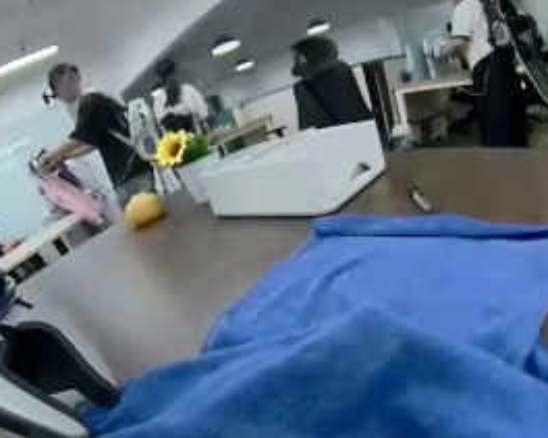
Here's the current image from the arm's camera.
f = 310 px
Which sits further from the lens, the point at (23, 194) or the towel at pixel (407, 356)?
The point at (23, 194).
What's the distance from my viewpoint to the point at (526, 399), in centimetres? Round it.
Around 11 cm.
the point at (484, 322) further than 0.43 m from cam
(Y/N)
N.
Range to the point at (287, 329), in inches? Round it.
Around 9 in.
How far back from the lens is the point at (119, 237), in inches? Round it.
Around 29 in.
